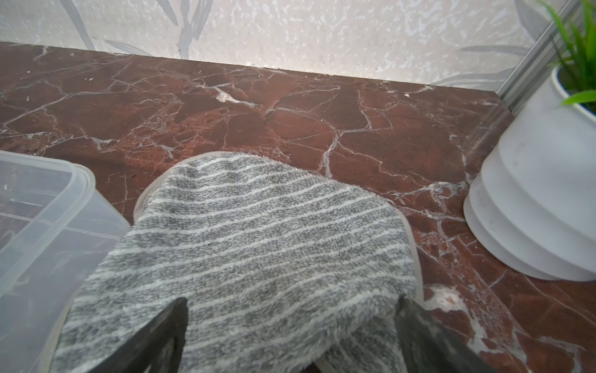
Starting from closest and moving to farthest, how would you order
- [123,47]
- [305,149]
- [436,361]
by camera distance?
[436,361], [305,149], [123,47]

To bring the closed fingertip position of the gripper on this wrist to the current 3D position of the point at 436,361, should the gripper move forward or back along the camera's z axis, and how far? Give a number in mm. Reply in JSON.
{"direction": "back", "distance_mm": 24}

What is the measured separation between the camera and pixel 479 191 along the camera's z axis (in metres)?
0.186

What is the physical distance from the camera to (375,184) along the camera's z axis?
0.232 metres

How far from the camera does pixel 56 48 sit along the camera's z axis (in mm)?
402

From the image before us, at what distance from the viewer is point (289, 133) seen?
0.911 ft

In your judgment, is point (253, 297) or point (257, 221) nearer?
point (253, 297)

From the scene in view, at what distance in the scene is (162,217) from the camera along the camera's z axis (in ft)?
0.548

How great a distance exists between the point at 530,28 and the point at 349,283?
0.470 metres

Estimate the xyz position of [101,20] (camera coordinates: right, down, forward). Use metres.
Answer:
(-0.361, -0.296, 0.398)

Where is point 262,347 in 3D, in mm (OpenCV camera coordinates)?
(-17, 86, 121)

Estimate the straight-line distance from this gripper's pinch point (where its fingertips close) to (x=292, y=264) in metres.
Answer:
0.066

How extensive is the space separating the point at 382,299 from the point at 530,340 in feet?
0.414

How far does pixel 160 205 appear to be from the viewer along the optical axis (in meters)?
0.170

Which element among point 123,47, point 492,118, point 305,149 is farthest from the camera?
point 123,47

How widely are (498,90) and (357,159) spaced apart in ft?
1.096

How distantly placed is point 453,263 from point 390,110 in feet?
0.712

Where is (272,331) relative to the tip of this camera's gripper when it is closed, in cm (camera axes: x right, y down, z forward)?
(-1.2, 3.1, 3.3)

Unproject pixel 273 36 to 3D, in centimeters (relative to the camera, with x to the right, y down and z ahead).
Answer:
(-3.1, -25.3, 37.6)

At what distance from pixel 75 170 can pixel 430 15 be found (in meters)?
0.471

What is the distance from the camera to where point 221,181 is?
0.201m

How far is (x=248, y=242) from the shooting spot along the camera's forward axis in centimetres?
17.3

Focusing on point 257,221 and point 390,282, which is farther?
point 257,221

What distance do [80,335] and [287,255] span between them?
13.1 cm

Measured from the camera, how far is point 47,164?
141 millimetres

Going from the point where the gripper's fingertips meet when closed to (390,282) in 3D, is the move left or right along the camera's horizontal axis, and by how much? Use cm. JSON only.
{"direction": "right", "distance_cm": 6.5}
